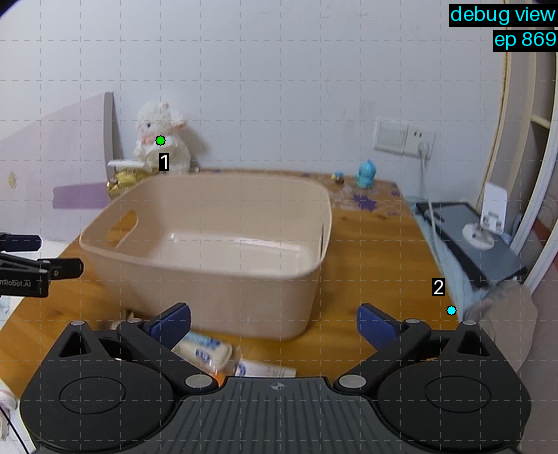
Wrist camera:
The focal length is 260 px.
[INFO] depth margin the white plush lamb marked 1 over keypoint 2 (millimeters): 263
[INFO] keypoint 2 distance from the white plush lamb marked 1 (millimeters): 713
